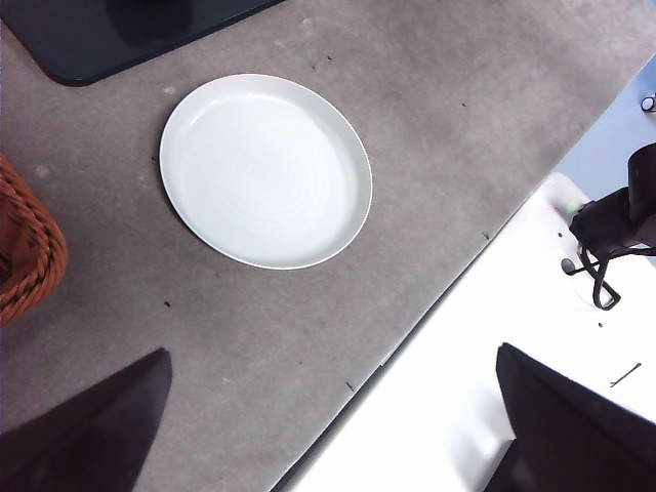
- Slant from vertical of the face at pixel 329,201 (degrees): 90
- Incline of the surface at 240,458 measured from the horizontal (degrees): 0
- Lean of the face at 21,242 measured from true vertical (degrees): 23
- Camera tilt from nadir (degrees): 28
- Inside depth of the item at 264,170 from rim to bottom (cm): 1.1
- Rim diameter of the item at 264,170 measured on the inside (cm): 17.6
